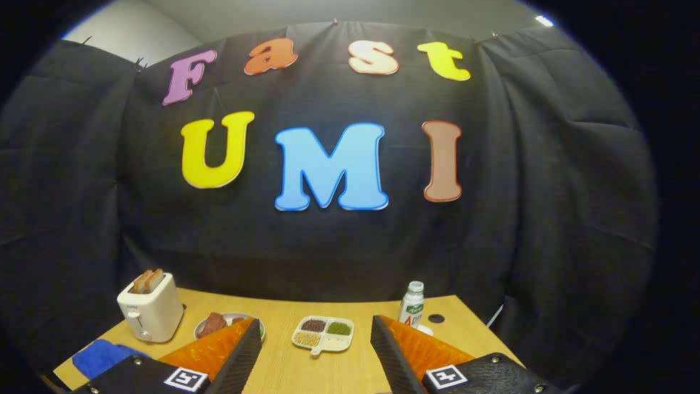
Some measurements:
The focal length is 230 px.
Q: Camera distance of pixel [489, 126]?
A: Along the camera's viewing axis, pixel [489, 126] is 74.6 cm out.
Q: What is the distance between the camera and pixel [286, 254]?
A: Pixel [286, 254] lies at roughly 75.8 cm from the camera.
Q: Quick one: depth of the wooden table seen at [328, 391]?
A: The wooden table seen at [328, 391] is at a depth of 31.1 cm.
Q: Could you check which is nearer to the camera, pixel [288, 359] or pixel [272, 135]?
A: Of pixel [272, 135] and pixel [288, 359], the one nearer the lens is pixel [288, 359].
